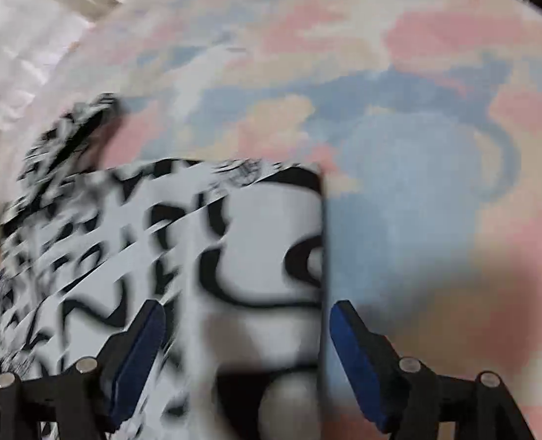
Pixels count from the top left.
is the spot at pixel 378,391 closer than 100 mm to the camera -> Yes
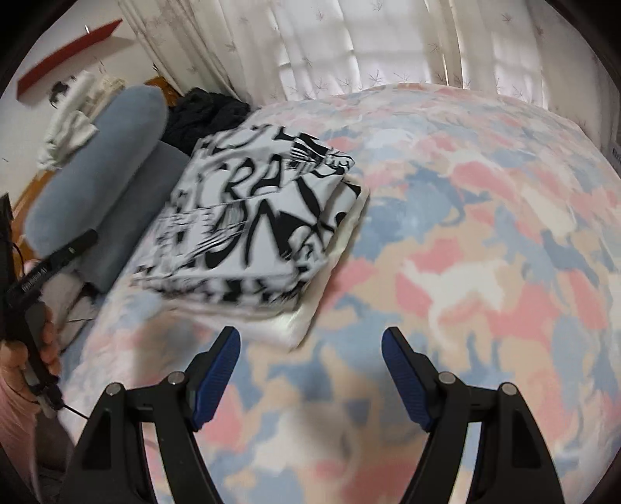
is the spot at pixel 223,267 closer than 500 mm to the camera -> Yes
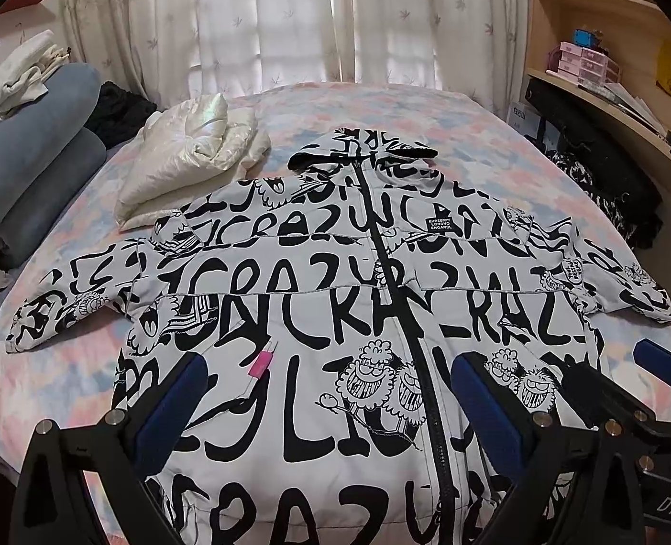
is the spot at pixel 396,72 closer than 490 mm to the camera -> No
